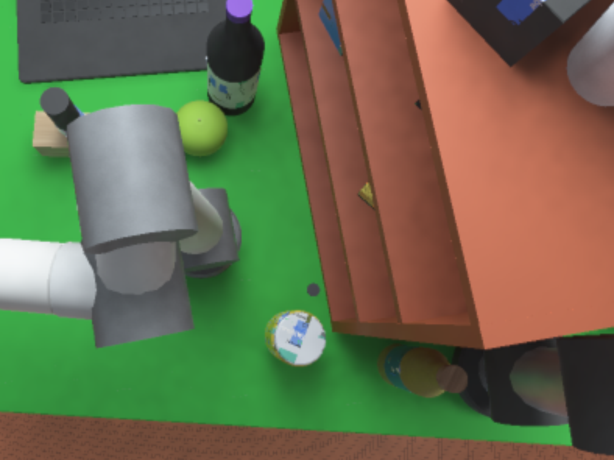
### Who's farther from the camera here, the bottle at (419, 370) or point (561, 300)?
Probably the bottle at (419, 370).

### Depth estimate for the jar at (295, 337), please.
85.2 cm.

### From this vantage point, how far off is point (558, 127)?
I'd say 48.3 cm.

